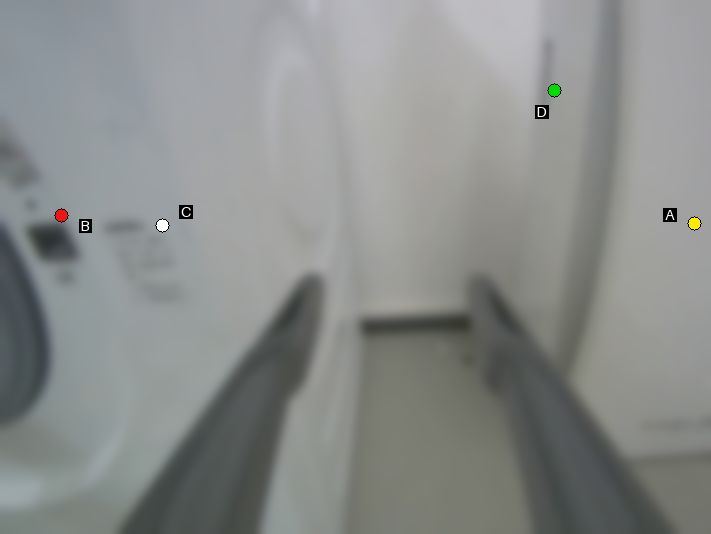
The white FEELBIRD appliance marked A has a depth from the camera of 31cm.
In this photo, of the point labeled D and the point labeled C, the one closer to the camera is the point labeled C.
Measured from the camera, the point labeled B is 21cm away.
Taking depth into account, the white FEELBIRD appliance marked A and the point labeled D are 20cm apart.
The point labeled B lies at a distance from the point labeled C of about 7cm.
